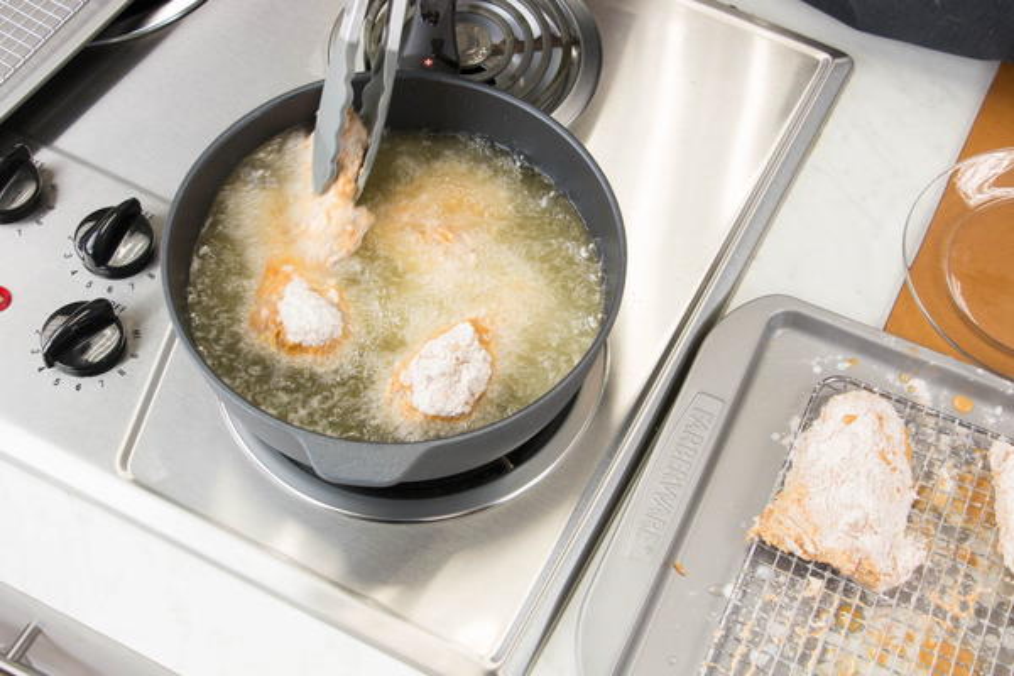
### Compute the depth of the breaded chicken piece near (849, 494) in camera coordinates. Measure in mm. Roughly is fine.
From the lens, the breaded chicken piece near (849, 494) is about 866 mm away.

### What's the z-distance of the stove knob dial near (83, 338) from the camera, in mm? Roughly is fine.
The estimated depth of the stove knob dial near (83, 338) from the camera is 896 mm.

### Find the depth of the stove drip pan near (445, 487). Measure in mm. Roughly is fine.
From the viewpoint of this photo, the stove drip pan near (445, 487) is 879 mm away.

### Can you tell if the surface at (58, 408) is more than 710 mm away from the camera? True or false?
True

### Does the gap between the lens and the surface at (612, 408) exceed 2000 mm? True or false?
False

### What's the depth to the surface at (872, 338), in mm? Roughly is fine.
Measured from the camera, the surface at (872, 338) is 935 mm away.

